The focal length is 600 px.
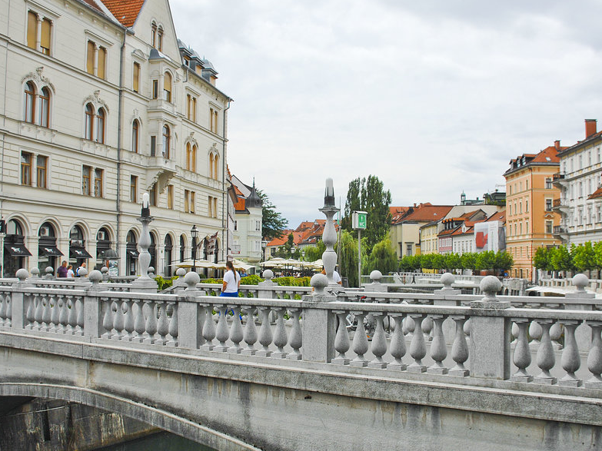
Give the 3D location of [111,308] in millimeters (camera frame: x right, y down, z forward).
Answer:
(-3073, 1348, 9761)

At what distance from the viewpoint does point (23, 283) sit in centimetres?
1265

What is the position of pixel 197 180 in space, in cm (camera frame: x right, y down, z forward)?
(-838, -364, 4888)

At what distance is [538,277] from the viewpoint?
221 ft

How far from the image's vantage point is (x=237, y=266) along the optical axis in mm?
27495

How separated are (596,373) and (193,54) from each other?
53.3 meters

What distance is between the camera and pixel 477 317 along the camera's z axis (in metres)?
6.31

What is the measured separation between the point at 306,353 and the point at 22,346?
6176mm

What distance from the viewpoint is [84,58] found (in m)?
36.1

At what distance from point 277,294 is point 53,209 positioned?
20.9 m

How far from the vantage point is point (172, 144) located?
43915 millimetres

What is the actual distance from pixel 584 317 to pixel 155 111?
39364 mm

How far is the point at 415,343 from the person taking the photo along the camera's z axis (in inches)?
259

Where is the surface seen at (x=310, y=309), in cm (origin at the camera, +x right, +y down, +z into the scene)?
(11, 104, 742)

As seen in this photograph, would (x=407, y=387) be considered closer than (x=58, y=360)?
Yes

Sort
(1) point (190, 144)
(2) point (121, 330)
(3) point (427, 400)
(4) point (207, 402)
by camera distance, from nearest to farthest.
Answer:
(3) point (427, 400) < (4) point (207, 402) < (2) point (121, 330) < (1) point (190, 144)

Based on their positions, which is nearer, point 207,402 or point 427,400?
point 427,400

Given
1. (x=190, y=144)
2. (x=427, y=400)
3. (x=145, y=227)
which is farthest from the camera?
(x=190, y=144)

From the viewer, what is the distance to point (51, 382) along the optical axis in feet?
34.4

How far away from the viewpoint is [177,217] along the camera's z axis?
4534 centimetres

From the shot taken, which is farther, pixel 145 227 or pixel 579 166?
pixel 579 166

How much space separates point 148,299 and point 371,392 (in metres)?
4.13

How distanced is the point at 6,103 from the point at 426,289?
76.5 ft
